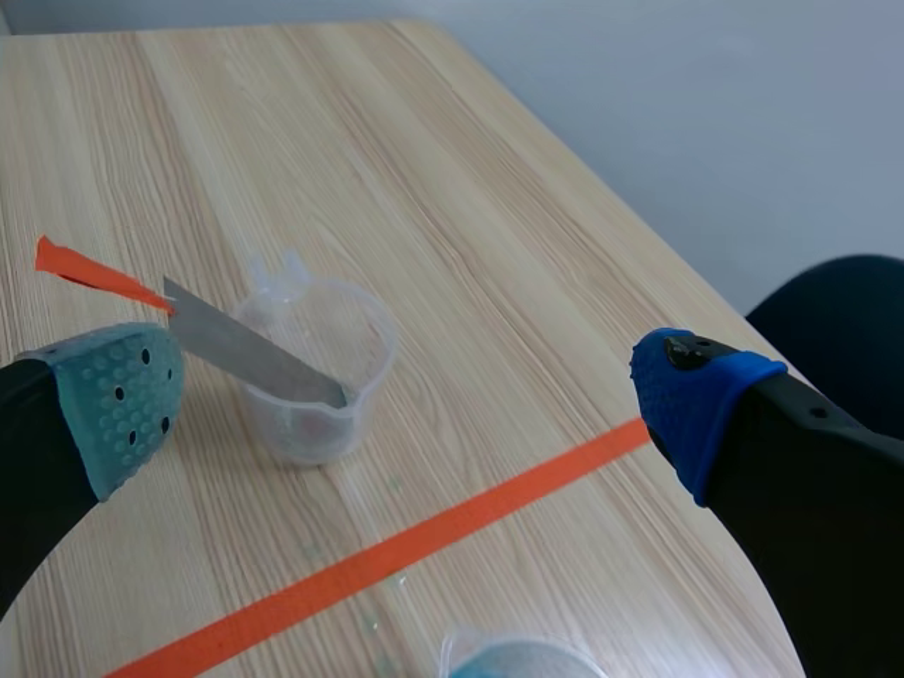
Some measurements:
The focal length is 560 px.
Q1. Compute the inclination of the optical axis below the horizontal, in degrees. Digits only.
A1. 51

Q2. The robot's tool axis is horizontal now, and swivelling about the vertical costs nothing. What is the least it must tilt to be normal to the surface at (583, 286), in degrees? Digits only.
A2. 90

